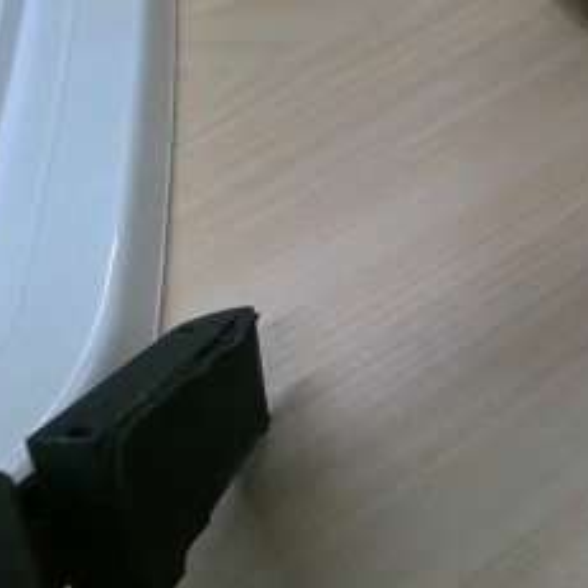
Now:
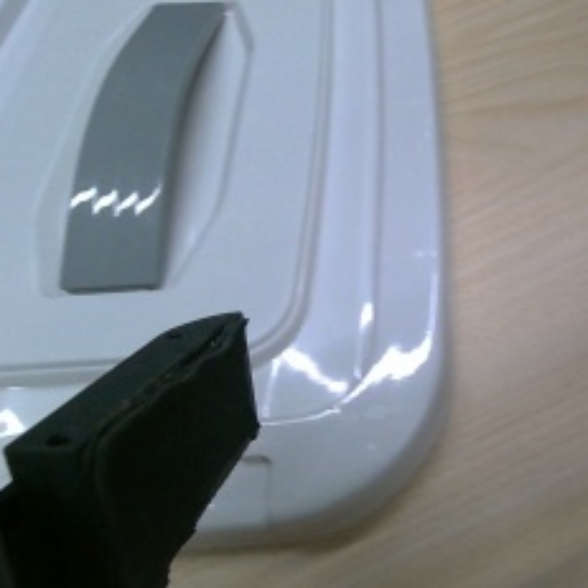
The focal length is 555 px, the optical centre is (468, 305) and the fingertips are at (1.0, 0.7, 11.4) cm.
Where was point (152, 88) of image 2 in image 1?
out of view
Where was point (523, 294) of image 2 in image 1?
[264, 222]
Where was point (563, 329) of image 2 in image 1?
[314, 259]
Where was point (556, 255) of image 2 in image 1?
[310, 169]
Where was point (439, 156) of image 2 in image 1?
[154, 64]
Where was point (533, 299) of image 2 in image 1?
[277, 226]
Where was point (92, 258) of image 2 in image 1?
out of view
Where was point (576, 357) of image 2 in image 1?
[330, 291]
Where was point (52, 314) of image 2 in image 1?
out of view
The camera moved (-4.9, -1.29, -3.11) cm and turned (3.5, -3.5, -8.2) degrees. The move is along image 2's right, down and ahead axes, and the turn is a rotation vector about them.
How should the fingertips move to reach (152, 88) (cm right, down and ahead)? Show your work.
Match in image 1: out of view, so can't triangulate
Estimated depth ≈ 16.7 cm
Right of the camera = (x − centre x) × depth / focal length = (152 − 468) × 16.7 / 555 = -9.5 cm
Down from the camera = (y − centre y) × depth / focal length = (88 − 305) × 16.7 / 555 = -6.5 cm
Offset = (right, down, depth) − fingertips = (-9.5, -6.5, 16.7) − (1.0, 0.7, 11.4) = (-10.5, -7.2, 5.3) cm
Between the fingers? no
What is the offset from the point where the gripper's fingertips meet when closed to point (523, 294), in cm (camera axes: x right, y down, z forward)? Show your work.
Match in image 1: (264, 222)
Lens distortion: small
With the camera's turn undone = (264, 222) rotated by (-3.5, 3.5, 8.2) degrees = (314, 233)
Parallax in x = 314 − 523 = -209 px
Pixels from centre = 314 − 468 = -154 px
Depth = (focal length × move right − pixels from centre × move ahead) / parallax = (555 × (-4.9) − (-154) × (-3.11)) / (-209) = (-2719.5 − 478.94) / (-209) = -3198.44 / (-209) = 15.3 cm
Right of the camera = (x − centre x) × depth / focal length = (523 − 468) × 15.3 / 555 = 1.5 cm
Down from the camera = (y − centre y) × depth / focal length = (294 − 305) × 15.3 / 555 = -0.3 cm
Offset = (right, down, depth) − fingertips = (1.5, -0.3, 15.3) − (1.0, 0.7, 11.4) = (0.5, -1.0, 3.9) cm
Between the fingers? no
